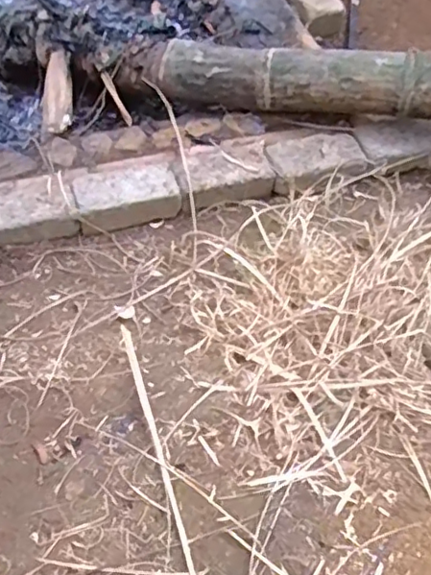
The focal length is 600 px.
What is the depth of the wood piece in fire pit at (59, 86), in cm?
138.8
